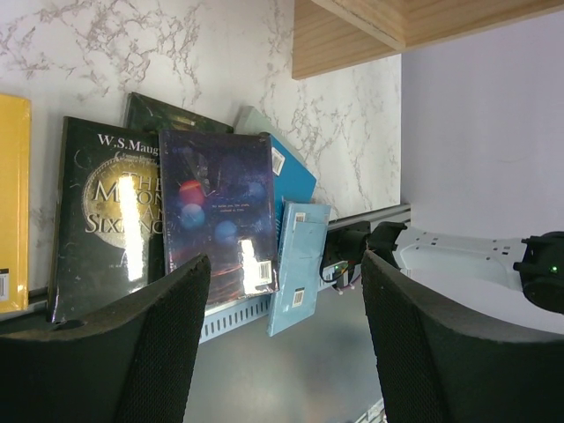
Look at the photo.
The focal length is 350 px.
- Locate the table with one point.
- (220, 53)
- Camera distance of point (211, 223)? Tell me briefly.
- Somewhere near 43.4 cm.
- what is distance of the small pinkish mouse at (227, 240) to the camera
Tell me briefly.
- This photo doesn't show any small pinkish mouse.
